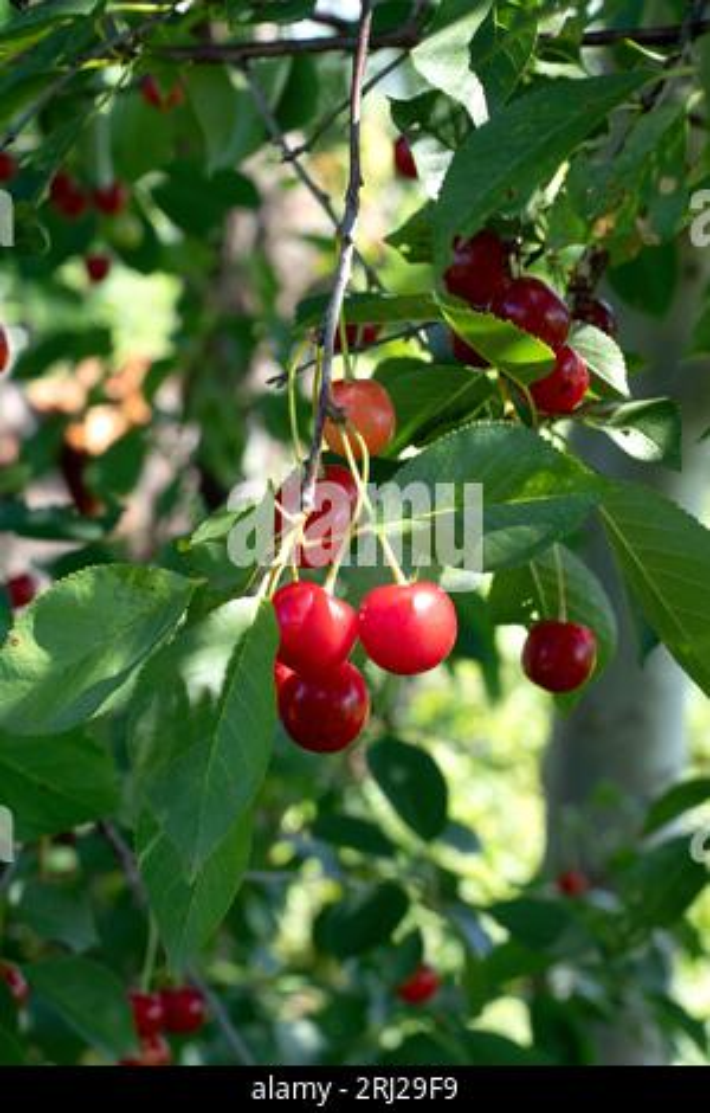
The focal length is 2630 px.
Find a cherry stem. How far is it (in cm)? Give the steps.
Position in the image: (370, 510)
Edges: (344, 432), (401, 586)
Apparent size = sqrt((401 - 344)**2 + (586 - 432)**2) = 164 px
Physical size ~ 3.2 cm
Depth = focal length * physical size / apparent size = 2630 * 3.2 / 164 = 51.3 cm
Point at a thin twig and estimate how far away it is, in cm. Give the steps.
Position in the image: (190, 972)
Edges: (102, 820), (249, 1064)
Apparent size = sqrt((249 - 102)**2 + (1064 - 820)**2) = 285 px
Physical size ~ 8.7 cm
Depth = focal length * physical size / apparent size = 2630 * 8.7 / 285 = 80.3 cm
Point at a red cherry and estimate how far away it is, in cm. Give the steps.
Position in the image: (323, 515)
Edges: (308, 567), (332, 465)
Apparent size = sqrt((332 - 308)**2 + (567 - 465)**2) = 105 px
Physical size ~ 2.1 cm
Depth = focal length * physical size / apparent size = 2630 * 2.1 / 105 = 52.6 cm
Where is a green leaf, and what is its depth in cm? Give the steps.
Position in the image: (226, 747)
Edges: (183, 867), (270, 605)
Apparent size = sqrt((270 - 183)**2 + (867 - 605)**2) = 276 px
Physical size ~ 5.1 cm
Depth = focal length * physical size / apparent size = 2630 * 5.1 / 276 = 48.6 cm
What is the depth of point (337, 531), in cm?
51.4
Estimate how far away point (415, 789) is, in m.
0.865
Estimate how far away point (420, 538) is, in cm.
51.9
